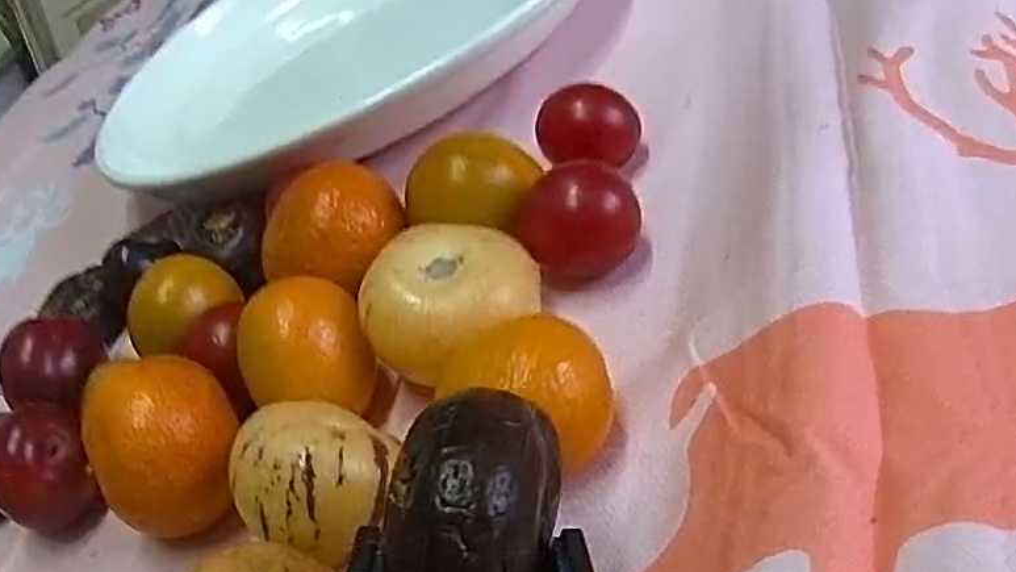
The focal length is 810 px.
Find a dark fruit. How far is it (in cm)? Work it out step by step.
Pixel: (479, 475)
Endpoints: (384, 518), (548, 535)
Size in the image = sqrt((548 - 384)^2 + (535 - 518)^2) = 165 px
Physical size: about 2.2 cm
Distance from the camera = focal length * physical size / size in the image = 810 * 2.2 / 165 = 10.8 cm
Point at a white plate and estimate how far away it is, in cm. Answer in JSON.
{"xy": [384, 24], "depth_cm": 37.8}
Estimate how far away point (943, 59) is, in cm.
19.9
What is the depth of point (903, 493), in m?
0.135
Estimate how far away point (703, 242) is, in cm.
19.6
